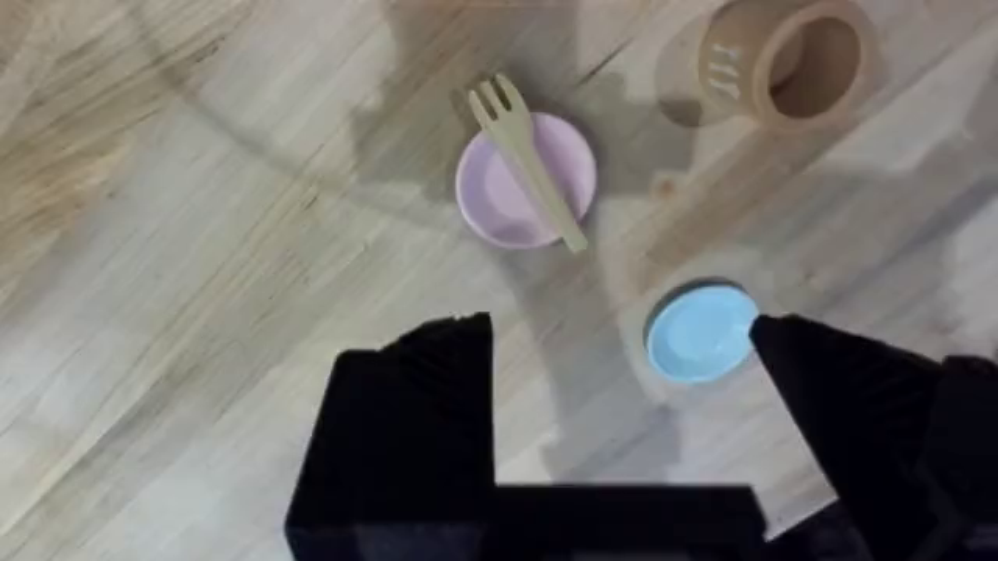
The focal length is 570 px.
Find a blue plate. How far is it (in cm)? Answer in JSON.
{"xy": [700, 334], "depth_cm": 39.4}
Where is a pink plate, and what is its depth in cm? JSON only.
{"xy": [496, 194], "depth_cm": 32.6}
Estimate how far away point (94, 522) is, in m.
0.416
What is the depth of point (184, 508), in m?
0.421
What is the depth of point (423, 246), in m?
0.341
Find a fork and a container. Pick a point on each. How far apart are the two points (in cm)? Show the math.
Fork: pixel (529, 161), depth ≈ 30.7 cm
Container: pixel (788, 64), depth ≈ 29.7 cm
Offset across the image ≈ 14.3 cm
Depth offset = 30.7 - 29.7 = 1.0 cm
Straight-line distance = √(offset across the image² + depth offset²) = √(14.3² + 1.0²) = 14.3 cm
